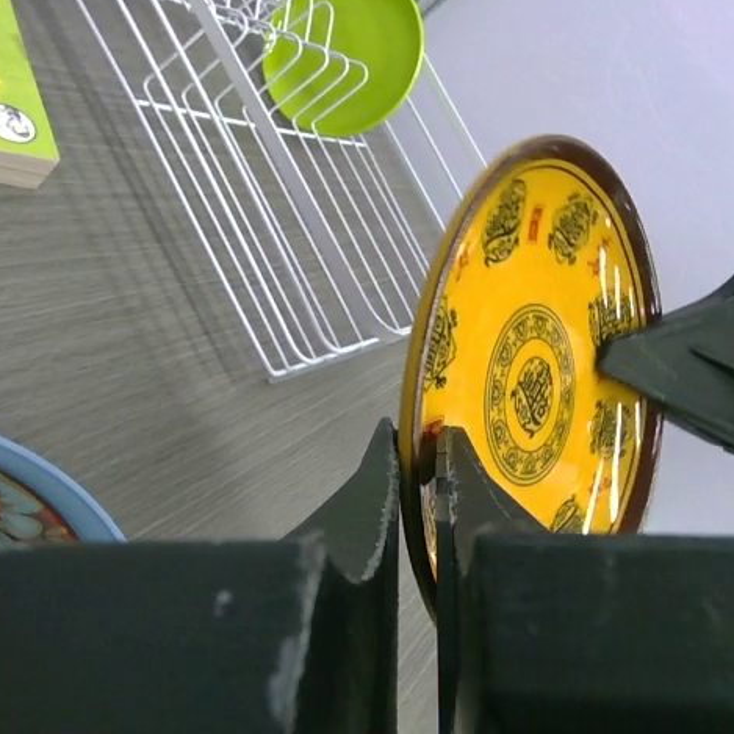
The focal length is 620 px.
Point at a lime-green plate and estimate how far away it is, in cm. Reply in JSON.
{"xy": [371, 17], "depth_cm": 53.7}
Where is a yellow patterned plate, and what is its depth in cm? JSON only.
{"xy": [542, 265], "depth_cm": 18.8}
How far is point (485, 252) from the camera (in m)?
0.163
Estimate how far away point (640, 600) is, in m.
0.033
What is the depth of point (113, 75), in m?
0.406
